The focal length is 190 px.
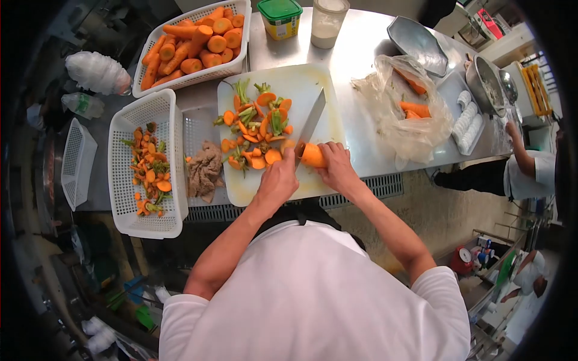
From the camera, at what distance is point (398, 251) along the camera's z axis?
330mm

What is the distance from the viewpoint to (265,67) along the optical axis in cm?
50.9

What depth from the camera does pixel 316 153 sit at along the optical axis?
0.438 meters

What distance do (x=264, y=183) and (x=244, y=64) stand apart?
0.434m

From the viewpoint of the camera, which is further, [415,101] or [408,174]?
[408,174]

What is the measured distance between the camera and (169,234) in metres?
0.423

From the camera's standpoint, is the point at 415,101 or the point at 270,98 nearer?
the point at 270,98

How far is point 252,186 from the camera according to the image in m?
0.500

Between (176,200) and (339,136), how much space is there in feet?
1.558

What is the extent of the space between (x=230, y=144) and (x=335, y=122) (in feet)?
0.969

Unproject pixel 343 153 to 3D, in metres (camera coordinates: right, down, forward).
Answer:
(0.128, -0.064, 0.422)

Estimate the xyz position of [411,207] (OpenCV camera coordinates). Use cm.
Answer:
(116.0, 26.3, 146.4)

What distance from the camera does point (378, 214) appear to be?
13.96 inches

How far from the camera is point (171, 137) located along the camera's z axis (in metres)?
0.417

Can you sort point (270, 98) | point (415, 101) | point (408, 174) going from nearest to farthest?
1. point (270, 98)
2. point (415, 101)
3. point (408, 174)

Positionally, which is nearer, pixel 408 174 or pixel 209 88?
pixel 209 88

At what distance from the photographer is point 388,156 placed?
1.695ft

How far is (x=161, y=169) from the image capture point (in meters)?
0.486

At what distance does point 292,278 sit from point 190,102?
0.591 m

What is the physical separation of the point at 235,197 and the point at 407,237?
44.5 cm

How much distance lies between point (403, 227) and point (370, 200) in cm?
9.7

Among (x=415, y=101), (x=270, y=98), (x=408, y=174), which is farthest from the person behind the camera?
(x=408, y=174)

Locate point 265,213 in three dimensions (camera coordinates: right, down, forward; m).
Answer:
(-0.044, 0.064, 0.352)
